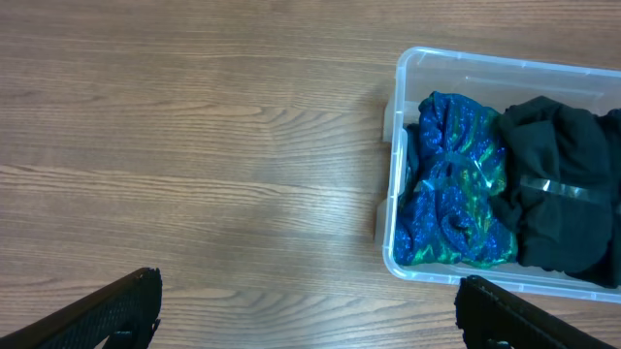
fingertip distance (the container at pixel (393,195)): 27.8 centimetres
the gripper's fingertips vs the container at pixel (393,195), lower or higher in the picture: lower
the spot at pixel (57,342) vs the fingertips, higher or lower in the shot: lower
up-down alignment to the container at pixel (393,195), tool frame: down by 10.5 centimetres
